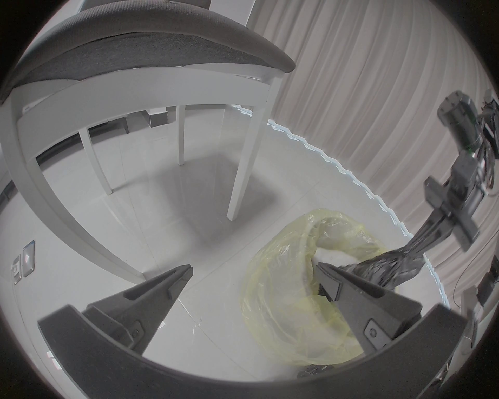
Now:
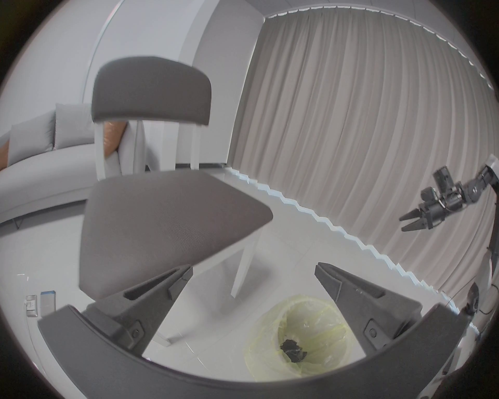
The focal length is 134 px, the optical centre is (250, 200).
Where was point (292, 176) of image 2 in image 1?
[302, 109]
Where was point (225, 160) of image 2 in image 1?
hidden
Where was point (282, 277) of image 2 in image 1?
[288, 204]
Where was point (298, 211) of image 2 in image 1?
[305, 148]
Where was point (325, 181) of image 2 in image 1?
[338, 119]
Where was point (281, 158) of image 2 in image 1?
[291, 89]
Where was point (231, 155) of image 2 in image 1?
hidden
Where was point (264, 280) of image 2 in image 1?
[268, 205]
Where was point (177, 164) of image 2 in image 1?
hidden
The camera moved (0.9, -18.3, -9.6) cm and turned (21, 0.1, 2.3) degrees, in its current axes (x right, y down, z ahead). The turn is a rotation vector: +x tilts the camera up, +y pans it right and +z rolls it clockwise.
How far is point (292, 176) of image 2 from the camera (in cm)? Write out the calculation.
In image 1: (302, 109)
Lens distortion: too large to triangulate
Depth by eye ~ 151.5 cm
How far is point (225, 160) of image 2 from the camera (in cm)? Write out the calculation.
In image 1: hidden, so can't triangulate
Depth by eye ~ 223.5 cm
